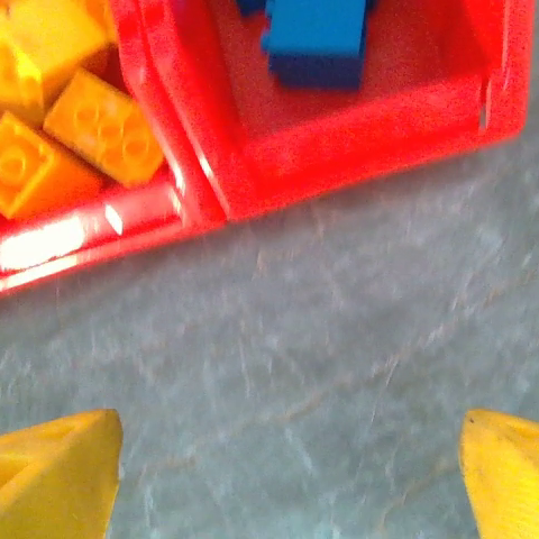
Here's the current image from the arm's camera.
Suppose a tracker confused the two and placed the yellow brick at x=42, y=39 at the blue lego at x=313, y=44's location. In the image, is its error toward the left or right? Return JSON.

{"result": "right"}

If the image were spun half a turn in its own plane, would the blue lego at x=313, y=44 lie to the right or left of the yellow lego at x=94, y=118? Return JSON.

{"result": "left"}

Which of the yellow brick at x=42, y=39 or the yellow-orange lego at x=27, y=176 sits with a smaller gap to the image's upper border? Return JSON.

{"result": "the yellow brick"}

